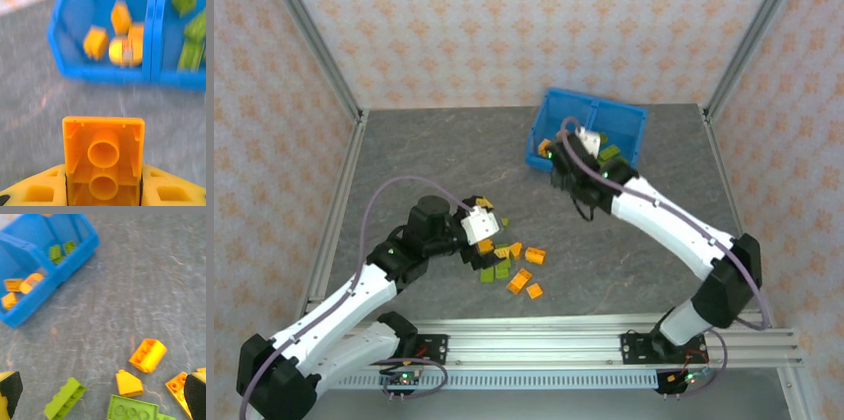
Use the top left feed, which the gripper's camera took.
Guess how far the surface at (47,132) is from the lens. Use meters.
0.352 m

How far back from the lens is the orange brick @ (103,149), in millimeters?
81 mm

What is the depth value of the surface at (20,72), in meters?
0.414 m

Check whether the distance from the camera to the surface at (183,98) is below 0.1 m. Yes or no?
no

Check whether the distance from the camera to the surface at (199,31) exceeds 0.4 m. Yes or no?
no

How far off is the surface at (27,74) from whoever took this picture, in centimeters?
40.7 cm

